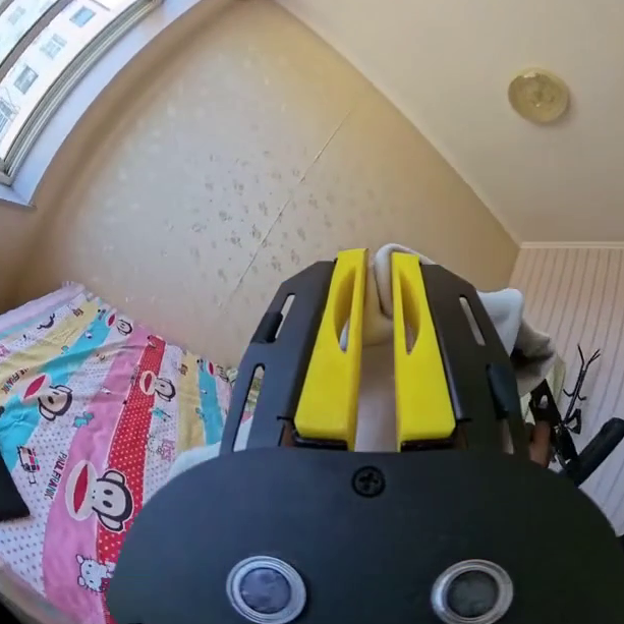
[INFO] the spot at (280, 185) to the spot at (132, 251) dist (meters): 1.00
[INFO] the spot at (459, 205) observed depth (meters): 2.15
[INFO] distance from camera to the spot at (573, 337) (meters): 1.84
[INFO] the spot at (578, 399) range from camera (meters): 1.63
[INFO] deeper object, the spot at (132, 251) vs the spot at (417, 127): spot at (417, 127)
